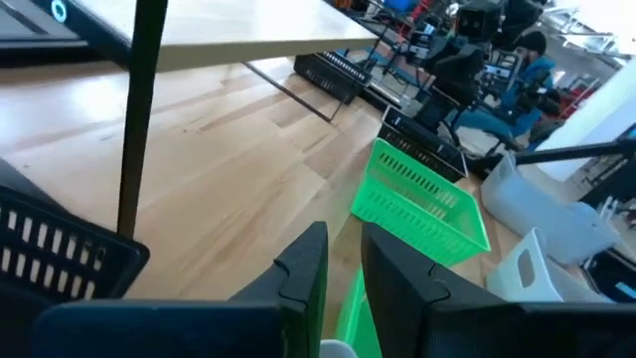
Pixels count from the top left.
The surface at <573, 86> appears at a camera distance of 307.1 centimeters.
In this image, the depth of the surface at <391, 191> is roughly 32.6 centimeters.
Along the camera's viewing axis, the surface at <594, 252> is 52.2 centimeters out.
The camera is separated from the surface at <492, 284> by 37.3 centimeters.
Of the surface at <452, 191> and the surface at <322, 27>, the one sitting further away is the surface at <452, 191>.
The surface at <330, 22> is at a depth of 33.8 centimeters.
From the surface at <594, 252> to the surface at <391, 191> it is 43.9 centimeters.
The segment joining the surface at <330, 22> and the surface at <322, 27> has a length of 4.8 centimeters.
